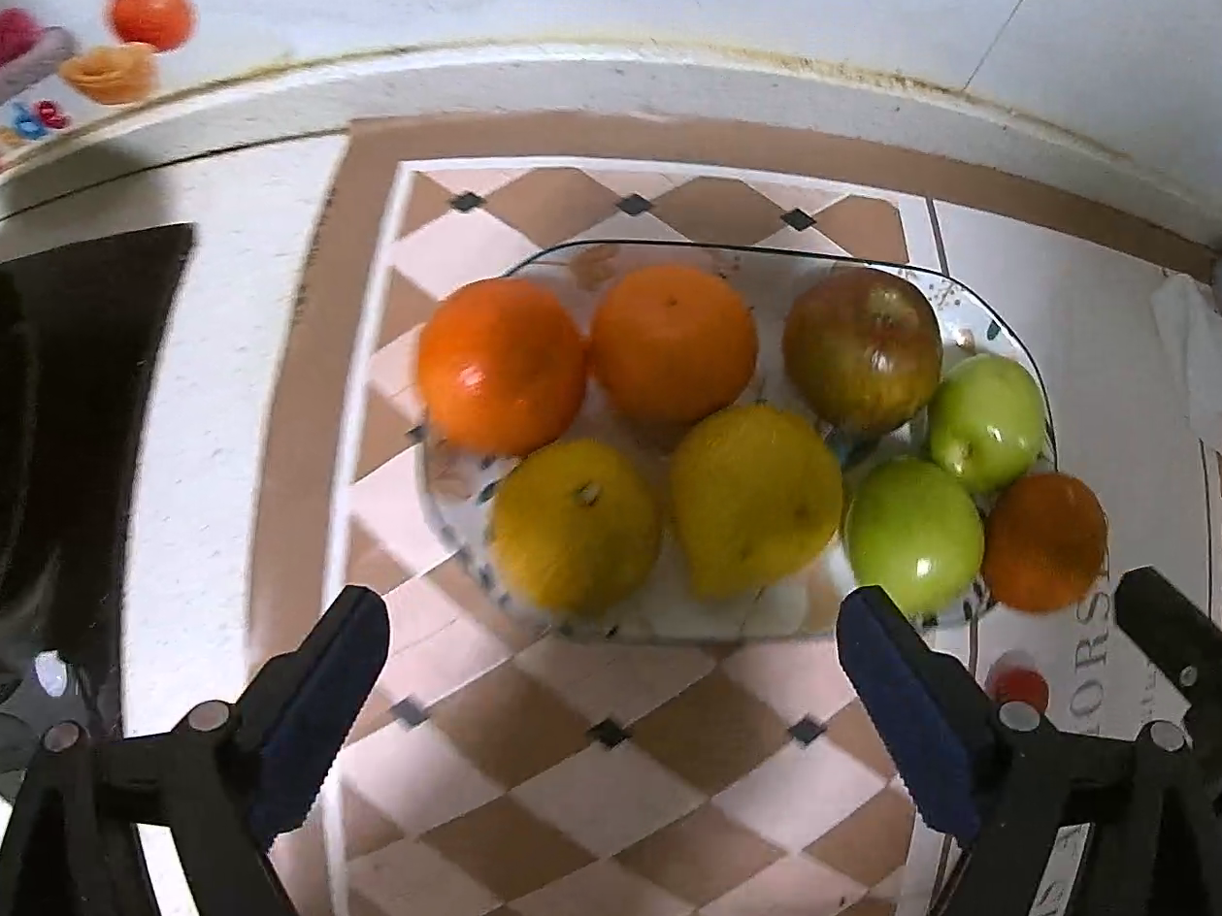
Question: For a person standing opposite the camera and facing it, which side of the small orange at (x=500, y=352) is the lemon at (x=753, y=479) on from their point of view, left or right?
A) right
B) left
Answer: B

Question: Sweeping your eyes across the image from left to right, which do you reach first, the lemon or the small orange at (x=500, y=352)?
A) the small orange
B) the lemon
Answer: A

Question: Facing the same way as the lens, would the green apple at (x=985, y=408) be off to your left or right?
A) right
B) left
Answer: A

